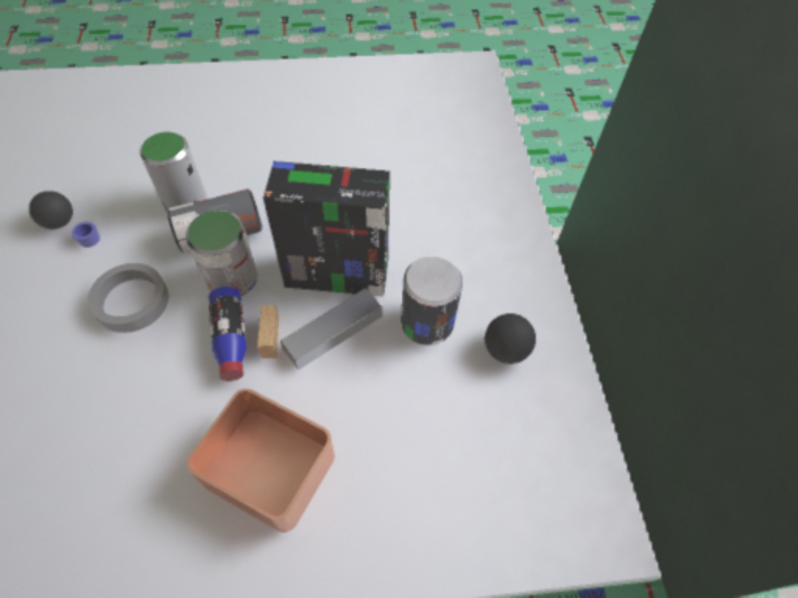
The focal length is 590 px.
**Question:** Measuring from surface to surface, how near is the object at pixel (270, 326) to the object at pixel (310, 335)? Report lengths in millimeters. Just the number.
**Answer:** 8

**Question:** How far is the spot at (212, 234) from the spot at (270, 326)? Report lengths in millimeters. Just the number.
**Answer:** 138

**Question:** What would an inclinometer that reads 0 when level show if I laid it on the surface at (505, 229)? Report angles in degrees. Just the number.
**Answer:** 0

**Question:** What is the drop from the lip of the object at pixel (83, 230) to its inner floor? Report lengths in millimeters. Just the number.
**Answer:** 18

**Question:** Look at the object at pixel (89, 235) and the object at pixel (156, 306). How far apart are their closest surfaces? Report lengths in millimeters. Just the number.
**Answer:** 74

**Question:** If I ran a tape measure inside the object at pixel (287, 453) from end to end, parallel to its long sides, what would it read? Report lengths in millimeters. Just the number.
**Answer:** 121

